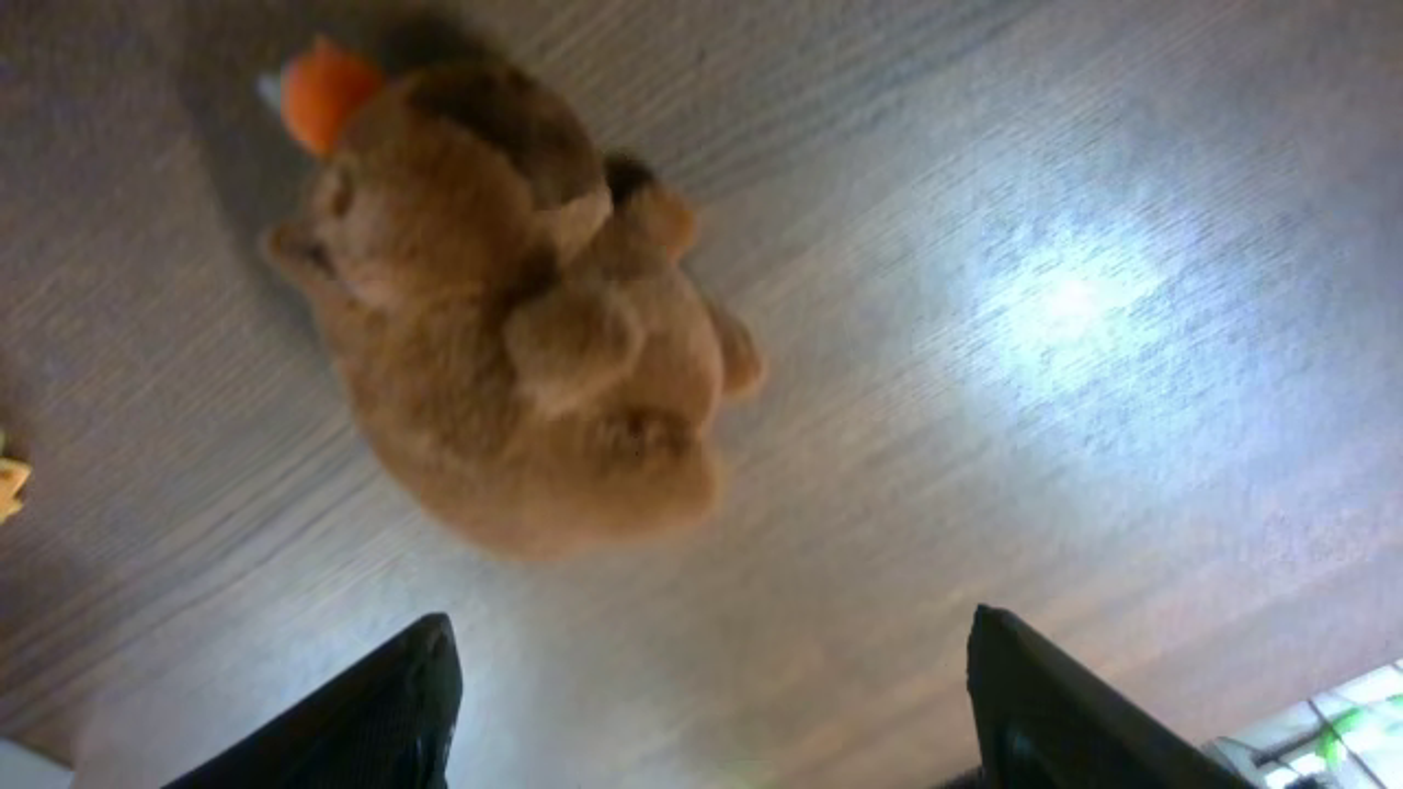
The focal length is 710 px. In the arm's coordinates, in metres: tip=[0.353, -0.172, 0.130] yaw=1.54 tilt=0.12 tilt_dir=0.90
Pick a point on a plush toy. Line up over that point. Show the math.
Plush toy: pixel (549, 233)
Spot straight below the gripper: (666, 394)
Gap right in the image ≈ -0.022 m
Gap up in the image ≈ 0.035 m
Image right, in the arm's axes = (cos(yaw), sin(yaw)) = (cos(1.54), sin(1.54)) = (0.031, 1.000)
Image up, in the arm's axes = (-sin(yaw), cos(yaw)) = (-1.000, 0.031)
Move = gap right × image right + gap up × image up = -0.022 × (0.031, 1.000) + 0.035 × (-1.000, 0.031) = (-0.036, -0.021) m
New position = tip + move = (0.353, -0.172) + (-0.036, -0.021) = (0.317, -0.193) m
Length of the move = √((-0.036)² + (-0.021)²) = 0.042 m
Lined up before the move (within 0.02 m)? 0.042 ≥ 0.02, so no
